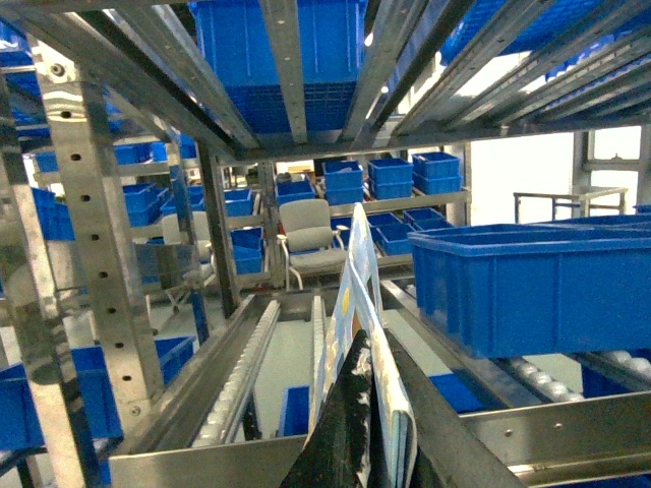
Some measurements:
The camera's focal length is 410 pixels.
**What is the distance between the camera and point x=472, y=67?**
Roughly 720 mm

**Which is closer: point x=423, y=240, point x=519, y=411?**
Point x=519, y=411

**i need the depth for point x=286, y=50**
Roughly 576 mm

**What is the distance between the camera and point x=143, y=96?**
Roughly 617 mm

**Of point x=513, y=331 and point x=205, y=118, which lies nearer to the camera?**
Point x=513, y=331

